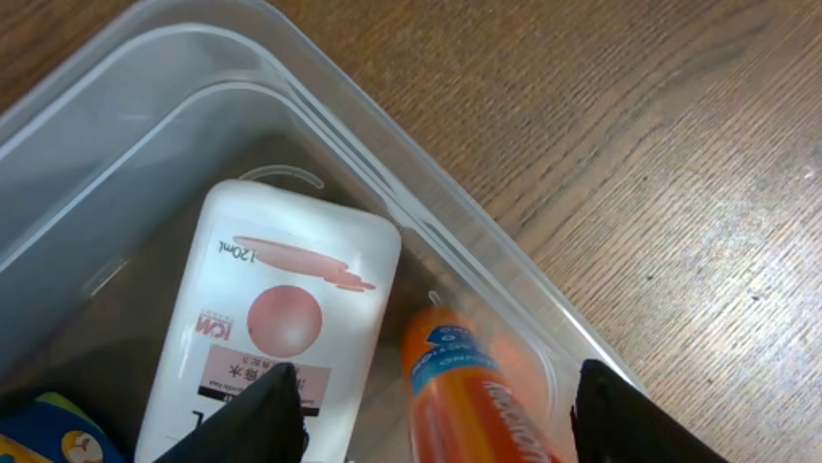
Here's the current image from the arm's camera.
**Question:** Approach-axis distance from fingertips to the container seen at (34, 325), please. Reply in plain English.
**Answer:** For the fingertips to be even with the container seen at (34, 325), the arm must advance 61 mm.

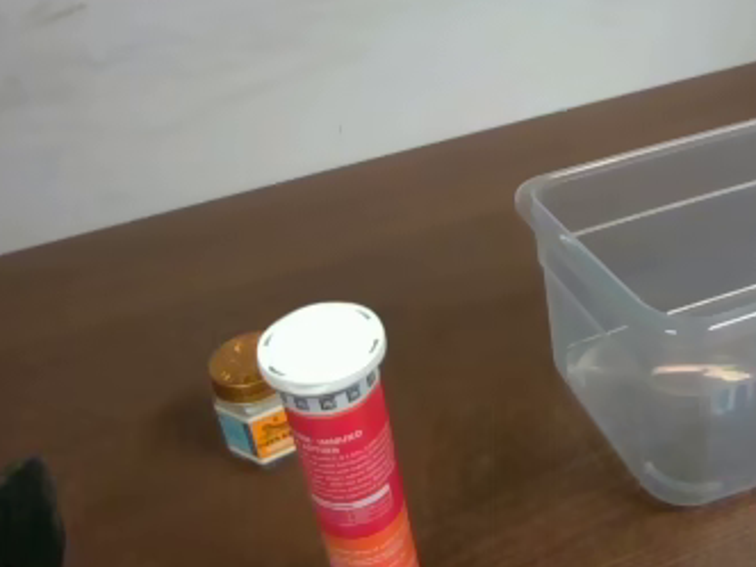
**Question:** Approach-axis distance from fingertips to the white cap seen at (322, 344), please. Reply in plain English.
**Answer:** For the fingertips to be even with the white cap seen at (322, 344), the arm must advance 83 mm.

